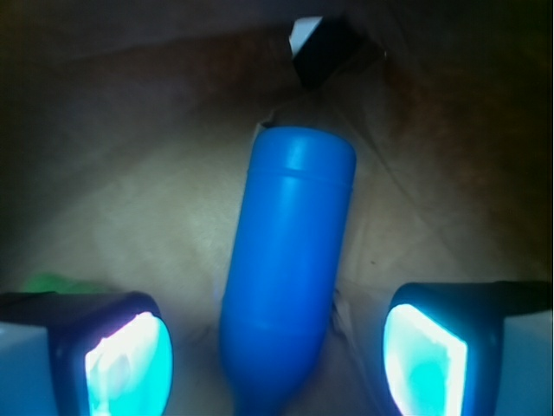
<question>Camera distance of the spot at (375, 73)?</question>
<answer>about 106 millimeters</answer>
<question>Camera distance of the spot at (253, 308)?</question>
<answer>about 80 millimeters</answer>
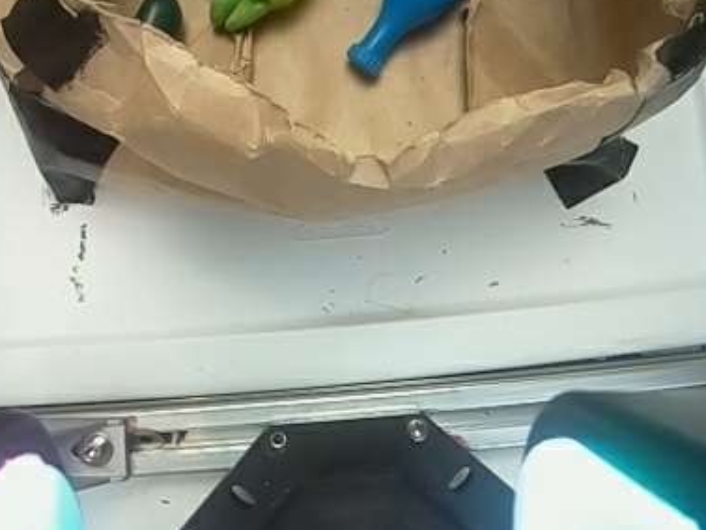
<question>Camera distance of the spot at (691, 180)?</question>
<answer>about 306 millimeters</answer>
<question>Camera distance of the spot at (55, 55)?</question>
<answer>about 161 millimeters</answer>
